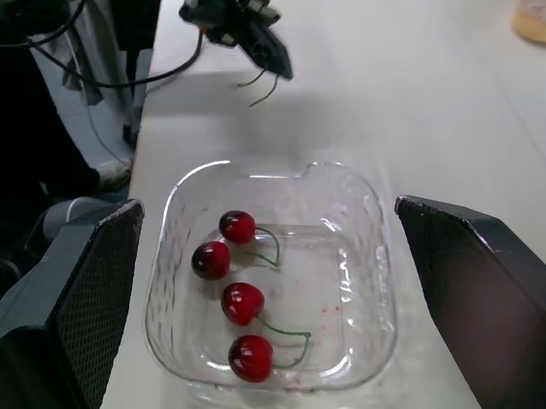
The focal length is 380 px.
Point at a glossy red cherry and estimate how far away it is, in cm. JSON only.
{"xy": [251, 352], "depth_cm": 24.8}
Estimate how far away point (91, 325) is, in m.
0.067
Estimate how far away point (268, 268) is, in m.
0.307
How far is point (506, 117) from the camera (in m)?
0.372
